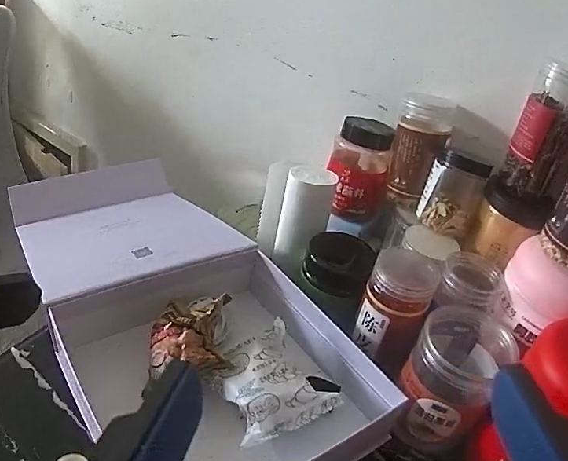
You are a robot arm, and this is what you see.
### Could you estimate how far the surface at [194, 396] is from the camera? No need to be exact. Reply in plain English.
It's about 11 cm away.

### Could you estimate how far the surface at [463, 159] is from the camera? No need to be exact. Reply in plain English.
It's about 45 cm away.

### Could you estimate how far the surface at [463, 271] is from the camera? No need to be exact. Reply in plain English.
It's about 41 cm away.

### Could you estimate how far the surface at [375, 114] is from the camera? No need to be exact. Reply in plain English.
It's about 57 cm away.

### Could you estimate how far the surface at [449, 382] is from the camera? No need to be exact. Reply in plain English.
It's about 34 cm away.

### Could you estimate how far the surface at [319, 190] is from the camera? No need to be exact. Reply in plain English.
It's about 49 cm away.

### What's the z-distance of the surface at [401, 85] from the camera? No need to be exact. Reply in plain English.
53 cm, roughly.

